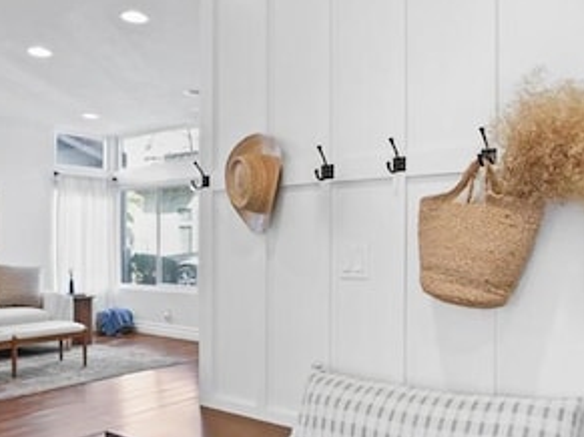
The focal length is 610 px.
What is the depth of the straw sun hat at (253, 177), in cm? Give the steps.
Opposite edges: (268, 135), (249, 229)
Real span ≈ 33.5 cm
Span in pixels = √((268 − 249)² + (229 − 135)²) = 96 px
Distance from the camera = focal length × real span / span in pixels = 610 × 33.5 / 96 = 212.9 cm
